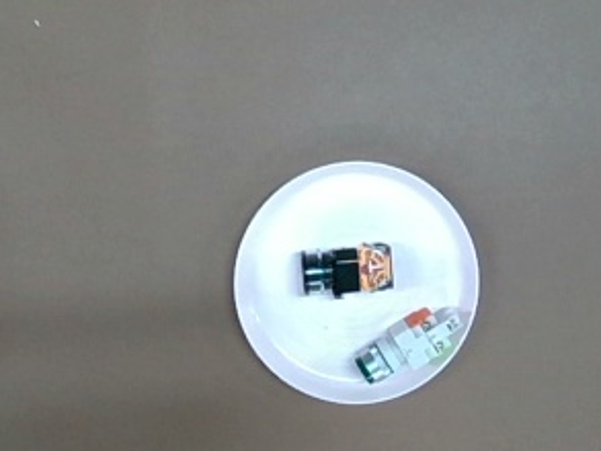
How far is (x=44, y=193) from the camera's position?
61.4 centimetres

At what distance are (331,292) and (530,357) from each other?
168 millimetres

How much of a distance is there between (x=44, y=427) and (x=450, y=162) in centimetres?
38.3

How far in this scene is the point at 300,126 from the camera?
0.612 m

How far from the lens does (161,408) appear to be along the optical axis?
62.3 cm

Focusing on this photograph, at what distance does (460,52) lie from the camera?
60.9cm

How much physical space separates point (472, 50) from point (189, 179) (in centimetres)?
23.5

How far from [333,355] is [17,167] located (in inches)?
11.23

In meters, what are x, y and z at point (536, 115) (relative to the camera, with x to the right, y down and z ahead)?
(0.179, -0.082, 0.612)

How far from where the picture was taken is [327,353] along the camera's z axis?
61.6 centimetres

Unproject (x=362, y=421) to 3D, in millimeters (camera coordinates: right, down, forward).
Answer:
(49, 156, 624)

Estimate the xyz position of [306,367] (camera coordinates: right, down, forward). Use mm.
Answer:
(5, 112, 615)

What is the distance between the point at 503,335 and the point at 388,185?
5.86 inches

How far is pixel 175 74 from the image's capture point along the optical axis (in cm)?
61.0

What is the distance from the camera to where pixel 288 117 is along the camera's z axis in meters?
0.612

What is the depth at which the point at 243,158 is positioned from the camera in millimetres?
613

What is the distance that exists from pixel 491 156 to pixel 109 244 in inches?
11.87

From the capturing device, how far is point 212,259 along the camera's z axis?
61.7 cm
